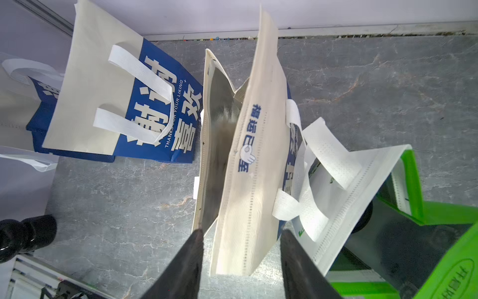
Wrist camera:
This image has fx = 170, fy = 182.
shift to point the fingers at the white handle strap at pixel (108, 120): 0.20m left and 0.01m up.
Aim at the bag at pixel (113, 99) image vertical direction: Up.
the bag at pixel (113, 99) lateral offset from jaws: 0.20m left.
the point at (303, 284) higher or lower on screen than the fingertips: Lower.
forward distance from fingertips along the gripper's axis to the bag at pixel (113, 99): 0.20m.
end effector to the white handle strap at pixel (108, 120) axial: 0.17m.
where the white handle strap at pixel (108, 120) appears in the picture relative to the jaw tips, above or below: Above.
